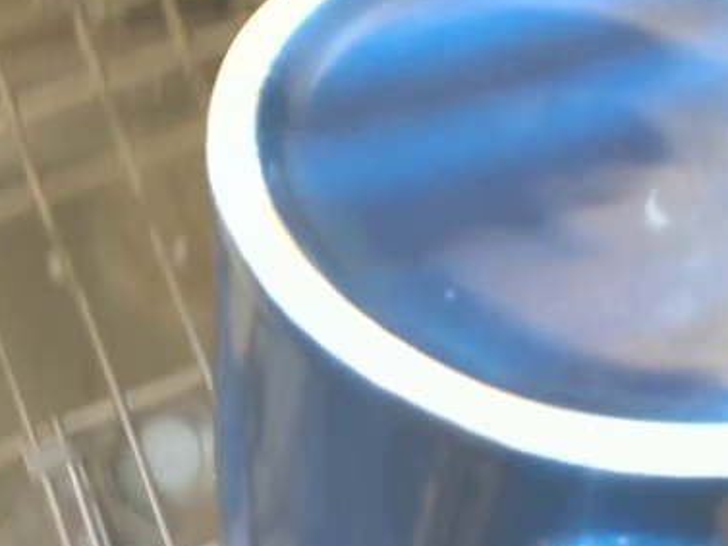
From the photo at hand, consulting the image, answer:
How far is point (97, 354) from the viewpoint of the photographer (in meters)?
0.408

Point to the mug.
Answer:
(553, 342)

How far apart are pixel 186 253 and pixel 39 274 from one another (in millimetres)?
52

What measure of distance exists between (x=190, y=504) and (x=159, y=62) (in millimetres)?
159

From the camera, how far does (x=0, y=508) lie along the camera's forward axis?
15.66 inches

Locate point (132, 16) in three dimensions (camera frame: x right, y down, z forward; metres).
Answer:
(-0.082, -0.091, 0.410)

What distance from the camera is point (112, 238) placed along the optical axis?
41.2 cm

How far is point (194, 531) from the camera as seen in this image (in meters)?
0.401

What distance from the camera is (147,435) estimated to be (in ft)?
1.325

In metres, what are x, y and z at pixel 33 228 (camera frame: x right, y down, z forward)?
(-0.117, -0.016, 0.406)

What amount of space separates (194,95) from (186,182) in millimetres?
32

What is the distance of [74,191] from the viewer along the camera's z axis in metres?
0.410

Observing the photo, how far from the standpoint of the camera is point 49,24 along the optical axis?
1.315ft

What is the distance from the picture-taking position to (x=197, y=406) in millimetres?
409
